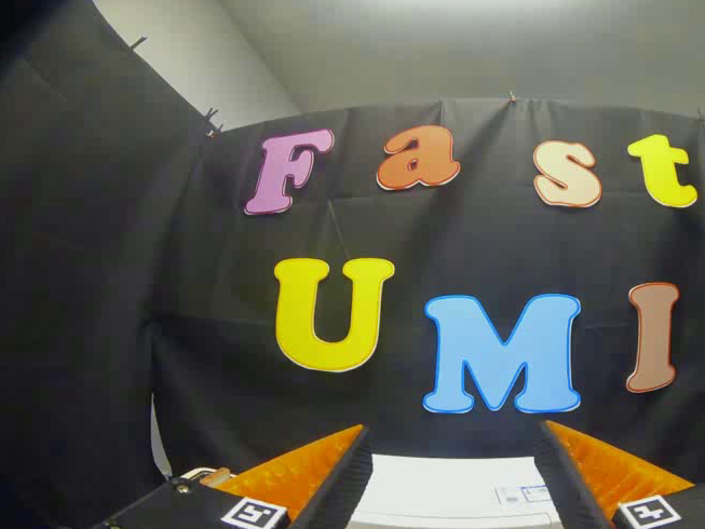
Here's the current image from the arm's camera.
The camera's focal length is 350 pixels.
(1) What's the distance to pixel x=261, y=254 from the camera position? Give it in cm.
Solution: 94.2 centimeters
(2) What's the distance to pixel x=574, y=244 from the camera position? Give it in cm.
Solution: 68.7 centimeters
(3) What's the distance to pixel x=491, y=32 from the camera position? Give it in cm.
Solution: 146.9 centimeters
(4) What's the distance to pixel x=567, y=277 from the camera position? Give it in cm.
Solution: 66.9 centimeters
